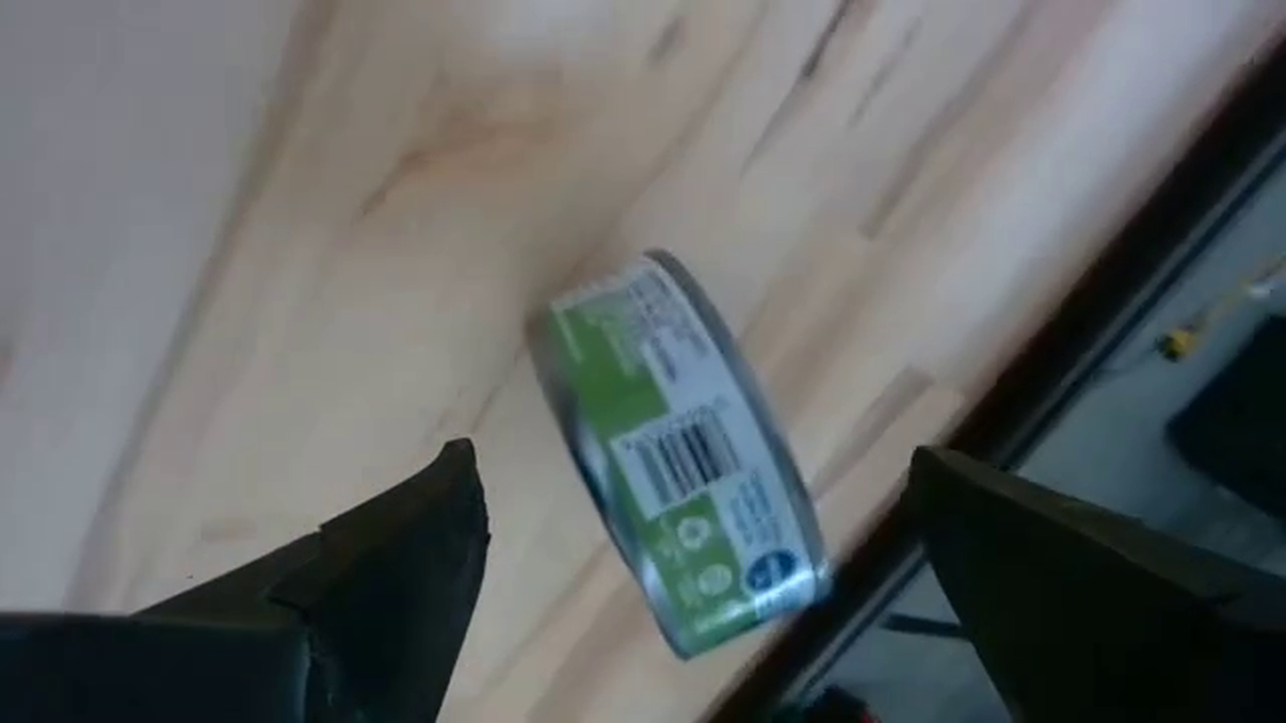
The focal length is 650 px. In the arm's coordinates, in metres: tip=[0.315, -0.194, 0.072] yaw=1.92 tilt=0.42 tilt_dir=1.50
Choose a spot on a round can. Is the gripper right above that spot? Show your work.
Round can: pixel (676, 444)
Where the gripper would land: (716, 475)
Offset right in the image ≈ -0.006 m
Offset up in the image ≈ 0.007 m
Image right, in the arm's axes = (cos(yaw), sin(yaw)) = (cos(1.92), sin(1.92)) = (-0.342, 0.940)
Image up, in the arm's axes = (-sin(yaw), cos(yaw)) = (-0.940, -0.342)
Move = offset right * image right + offset up * image up = -0.006 * (-0.342, 0.940) + 0.007 * (-0.940, -0.342) = (-0.005, -0.008) m
Target = tip + move = (0.315, -0.194) + (-0.005, -0.008) = (0.310, -0.202) m
Length of the move = sqrt((-0.005)^2 + (-0.008)^2) = 0.009 m
Lined up (within 0.02 m)? 0.009 < 0.02, so yes
